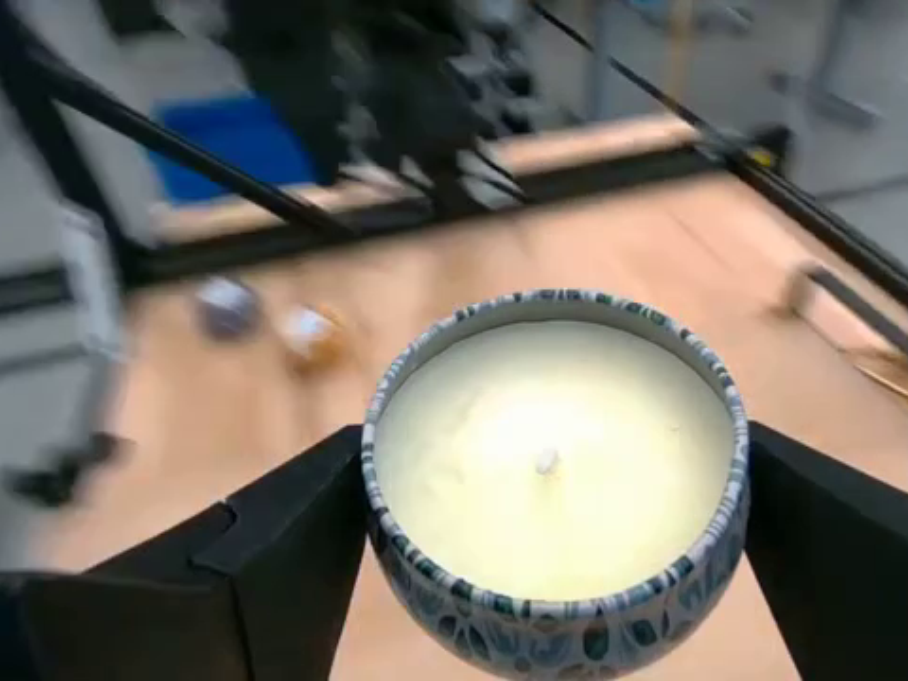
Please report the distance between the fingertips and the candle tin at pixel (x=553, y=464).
1.2 cm
